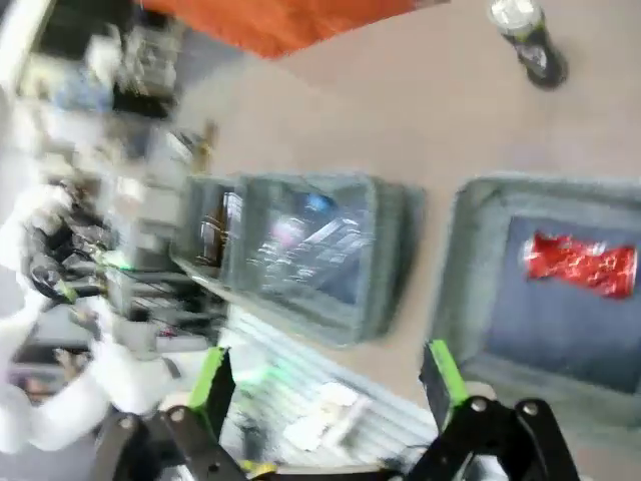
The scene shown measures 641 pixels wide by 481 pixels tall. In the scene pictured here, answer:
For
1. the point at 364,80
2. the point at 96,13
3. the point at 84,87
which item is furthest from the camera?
the point at 96,13

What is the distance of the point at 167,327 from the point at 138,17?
4.994m

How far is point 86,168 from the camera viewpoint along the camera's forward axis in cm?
452.5

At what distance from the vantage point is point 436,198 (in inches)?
17.96

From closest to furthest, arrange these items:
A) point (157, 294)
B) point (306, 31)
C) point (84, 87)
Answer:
point (306, 31), point (157, 294), point (84, 87)

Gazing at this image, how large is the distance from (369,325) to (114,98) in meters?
4.599

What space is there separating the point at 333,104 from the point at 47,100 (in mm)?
4813

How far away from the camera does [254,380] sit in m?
0.909

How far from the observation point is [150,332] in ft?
7.525

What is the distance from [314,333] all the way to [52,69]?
236.56 inches

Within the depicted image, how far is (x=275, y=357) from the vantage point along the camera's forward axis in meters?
0.869

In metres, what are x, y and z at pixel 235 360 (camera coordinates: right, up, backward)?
(-0.231, -0.301, -0.926)

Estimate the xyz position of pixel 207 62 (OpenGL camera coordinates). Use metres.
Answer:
(-1.376, 2.268, -3.820)

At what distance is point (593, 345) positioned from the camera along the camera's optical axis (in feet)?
0.944

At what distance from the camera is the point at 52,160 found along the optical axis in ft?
14.307

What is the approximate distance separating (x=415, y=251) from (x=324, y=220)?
0.178 meters

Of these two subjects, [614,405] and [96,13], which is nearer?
[614,405]

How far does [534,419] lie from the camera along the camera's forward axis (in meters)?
0.081

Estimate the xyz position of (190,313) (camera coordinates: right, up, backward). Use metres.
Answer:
(-0.954, -0.468, -2.492)

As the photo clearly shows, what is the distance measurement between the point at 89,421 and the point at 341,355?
61.7 cm

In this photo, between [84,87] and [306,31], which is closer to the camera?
[306,31]

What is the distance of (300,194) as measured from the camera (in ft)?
2.051

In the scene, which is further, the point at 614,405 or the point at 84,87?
the point at 84,87
